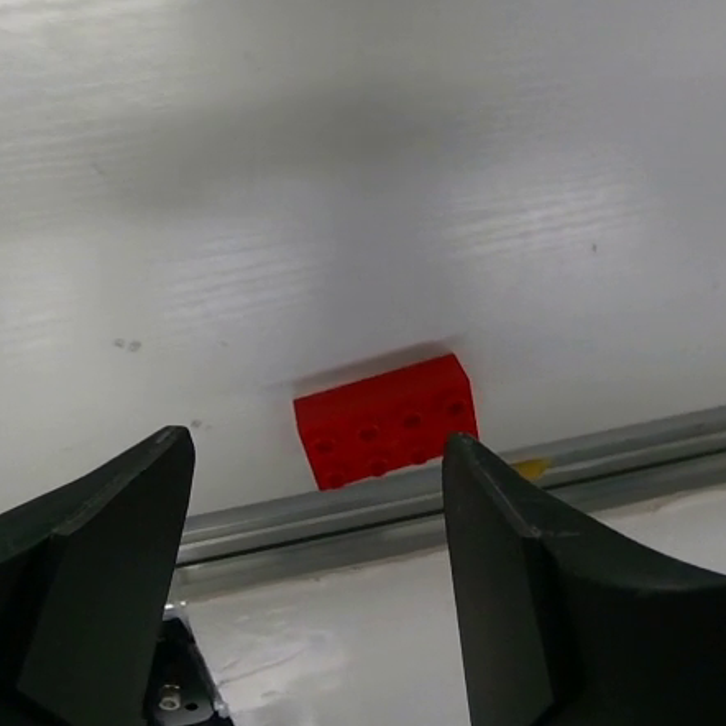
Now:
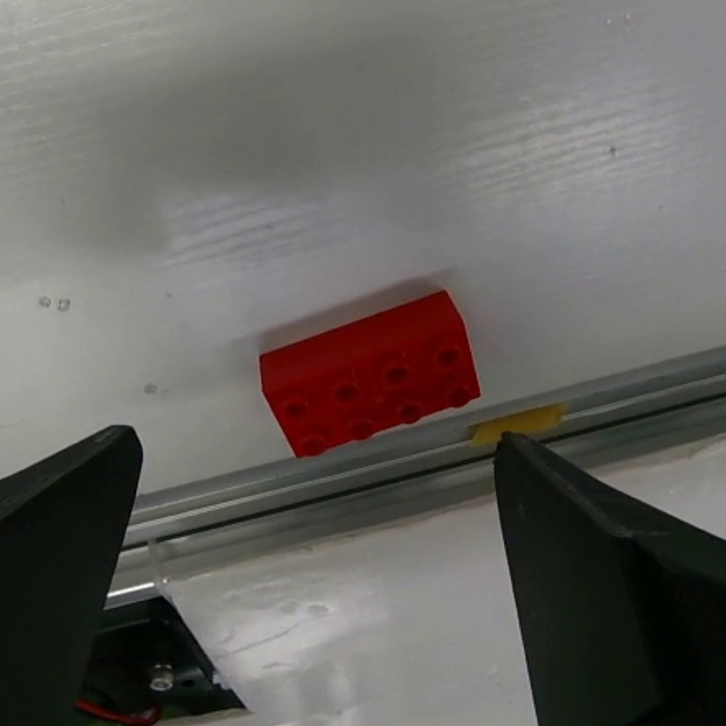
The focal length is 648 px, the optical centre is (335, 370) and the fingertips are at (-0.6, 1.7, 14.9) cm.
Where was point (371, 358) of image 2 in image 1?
[390, 406]
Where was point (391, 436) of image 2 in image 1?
[400, 476]
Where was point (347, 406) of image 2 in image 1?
[368, 446]
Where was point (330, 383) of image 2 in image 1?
[356, 425]
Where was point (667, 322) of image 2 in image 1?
[636, 392]
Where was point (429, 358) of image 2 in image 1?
[439, 409]
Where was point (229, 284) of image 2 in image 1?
[272, 337]
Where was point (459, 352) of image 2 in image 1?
[464, 405]
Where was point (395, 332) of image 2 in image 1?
[411, 386]
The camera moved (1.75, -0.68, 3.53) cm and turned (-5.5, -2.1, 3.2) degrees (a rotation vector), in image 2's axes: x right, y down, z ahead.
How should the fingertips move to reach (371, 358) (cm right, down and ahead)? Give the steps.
In image 1: (390, 406)
Lens distortion: small
Corrected for the turn = (390, 406) rotated by (5.5, 2.1, -3.2) degrees = (414, 340)
Shift in x = 414 - 371 = 43 px
Pixels from centre = 414 - 335 = 79 px
Depth = (focal length * move right - pixels from centre * move ahead) / shift = (648 * 1.75 - 79 * 3.53) / 43 = (1134 - 278.87) / 43 = 855.13 / 43 = 19.9 cm
Right of the camera = (x - centre x) * depth / focal length = (371 - 335) * 19.9 / 648 = 1.1 cm
Down from the camera = (y - centre y) * depth / focal length = (358 - 370) * 19.9 / 648 = -0.4 cm
Offset = (right, down, depth) - fingertips = (1.1, -0.4, 19.9) - (-0.6, 1.7, 14.9) = (1.7, -2.1, 5.0) cm
Would the fingertips close on that exact spot? no
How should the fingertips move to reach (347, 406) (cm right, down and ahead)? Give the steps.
In image 1: (368, 446)
Lens distortion: small
Corrected for the turn = (368, 446) rotated by (5.5, 2.1, -3.2) degrees = (394, 381)
Shift in x = 394 - 347 = 47 px
Pixels from centre = 394 - 335 = 59 px
Depth = (focal length * move right - pixels from centre * move ahead) / shift = (648 * 1.75 - 59 * 3.53) / 47 = (1134 - 208.27) / 47 = 925.73 / 47 = 19.7 cm
Right of the camera = (x - centre x) * depth / focal length = (347 - 335) * 19.7 / 648 = 0.4 cm
Down from the camera = (y - centre y) * depth / focal length = (406 - 370) * 19.7 / 648 = 1.1 cm
Offset = (right, down, depth) - fingertips = (0.4, 1.1, 19.7) - (-0.6, 1.7, 14.9) = (1.0, -0.6, 4.8) cm
Would the fingertips close on that exact spot? no
